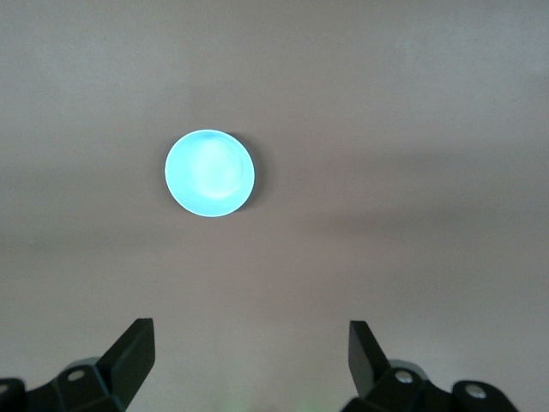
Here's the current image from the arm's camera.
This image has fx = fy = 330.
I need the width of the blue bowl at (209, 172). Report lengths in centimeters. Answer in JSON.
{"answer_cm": 12.4}
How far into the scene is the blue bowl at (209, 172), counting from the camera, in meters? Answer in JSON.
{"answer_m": 0.490}
